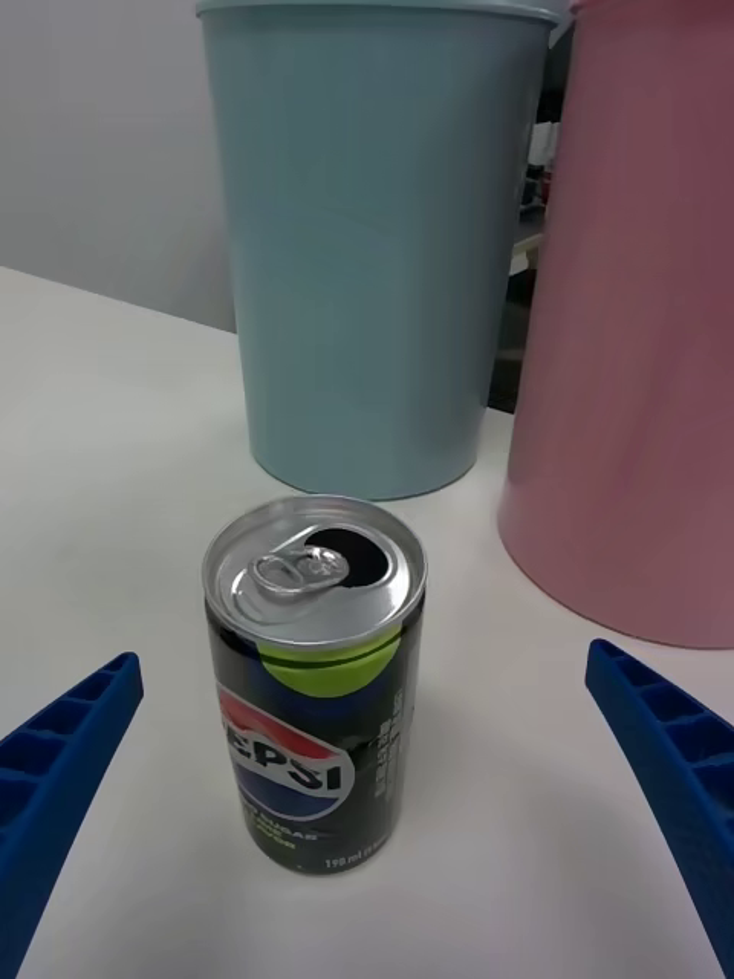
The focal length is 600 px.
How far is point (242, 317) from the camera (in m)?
0.310
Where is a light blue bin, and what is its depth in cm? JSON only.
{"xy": [370, 199], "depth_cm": 24.5}
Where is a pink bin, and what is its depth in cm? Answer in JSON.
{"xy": [620, 478], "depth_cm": 22.7}
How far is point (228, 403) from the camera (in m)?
0.433
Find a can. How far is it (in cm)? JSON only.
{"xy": [314, 637], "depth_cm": 12.2}
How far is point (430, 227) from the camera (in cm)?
25.5
